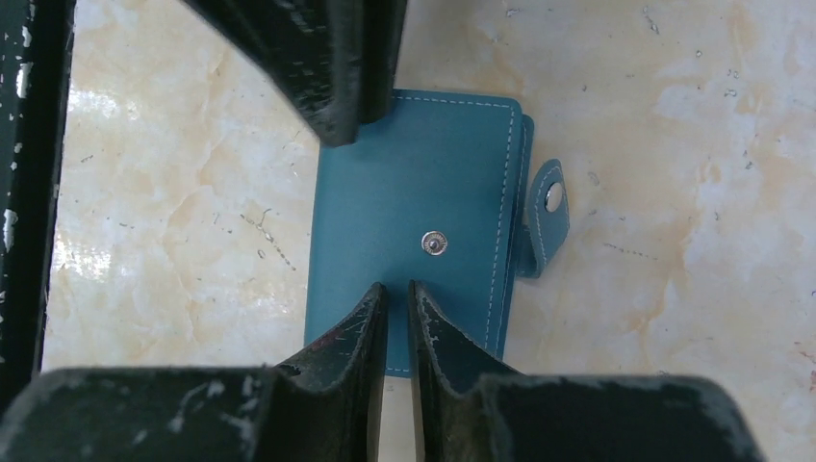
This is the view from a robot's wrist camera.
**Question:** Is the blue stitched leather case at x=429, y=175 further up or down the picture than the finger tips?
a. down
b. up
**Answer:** b

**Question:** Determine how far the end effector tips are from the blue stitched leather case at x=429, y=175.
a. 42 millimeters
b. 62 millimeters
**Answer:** a

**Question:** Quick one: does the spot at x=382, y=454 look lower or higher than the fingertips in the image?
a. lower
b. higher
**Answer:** a

